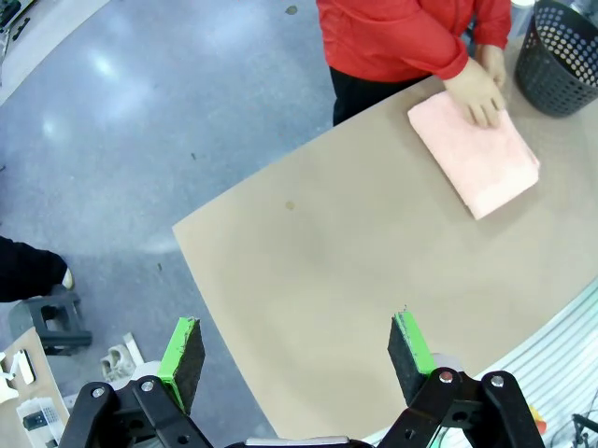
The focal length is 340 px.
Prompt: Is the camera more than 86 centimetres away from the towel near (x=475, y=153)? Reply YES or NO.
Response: NO

